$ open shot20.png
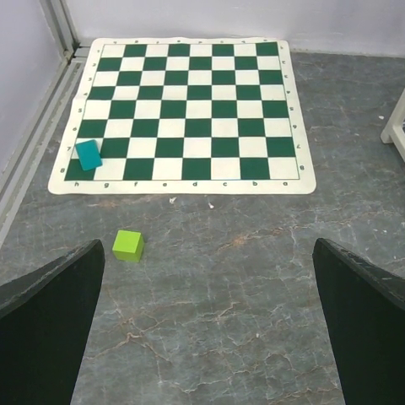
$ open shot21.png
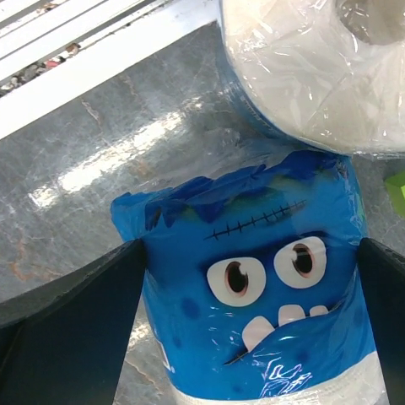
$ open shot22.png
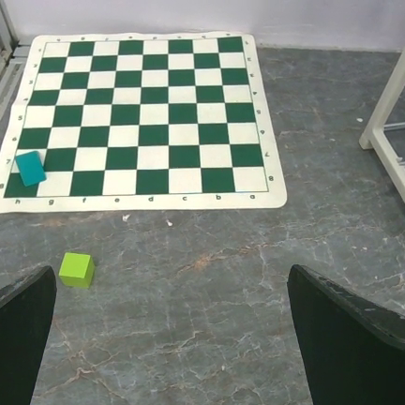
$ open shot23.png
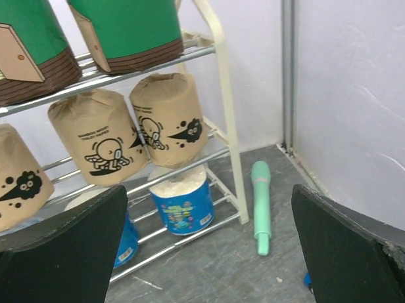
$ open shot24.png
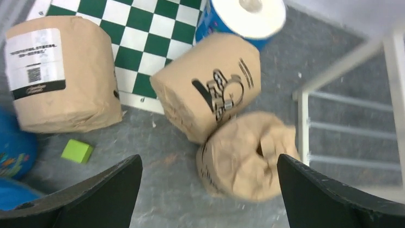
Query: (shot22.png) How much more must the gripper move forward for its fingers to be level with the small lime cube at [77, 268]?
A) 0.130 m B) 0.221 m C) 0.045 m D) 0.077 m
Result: A
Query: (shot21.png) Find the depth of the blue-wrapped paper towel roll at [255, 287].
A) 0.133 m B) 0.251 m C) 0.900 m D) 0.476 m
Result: A
